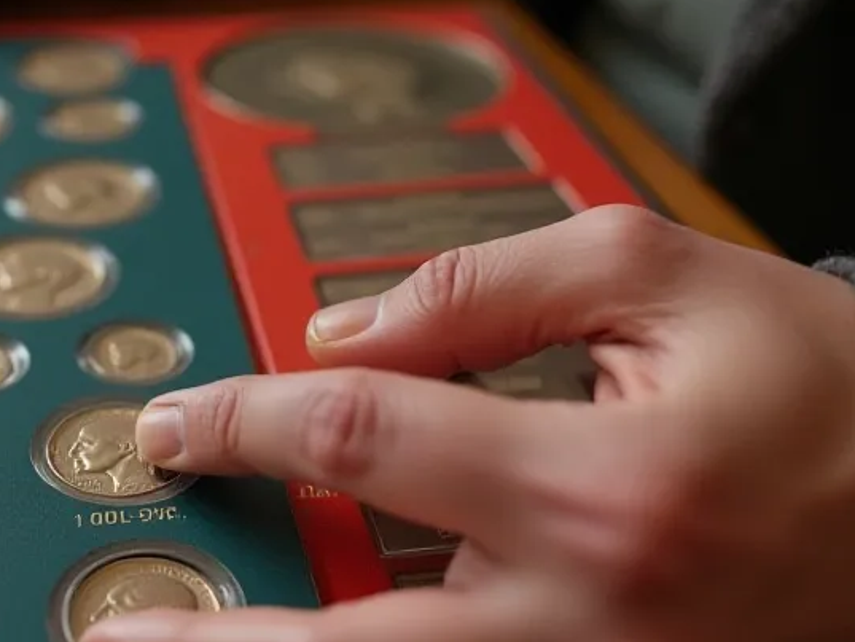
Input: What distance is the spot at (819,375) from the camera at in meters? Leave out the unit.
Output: 0.298
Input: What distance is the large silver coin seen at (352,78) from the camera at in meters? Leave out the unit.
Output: 0.483
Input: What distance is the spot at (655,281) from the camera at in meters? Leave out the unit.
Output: 0.317
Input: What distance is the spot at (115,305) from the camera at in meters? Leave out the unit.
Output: 0.383
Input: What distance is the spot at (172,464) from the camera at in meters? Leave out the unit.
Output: 0.331
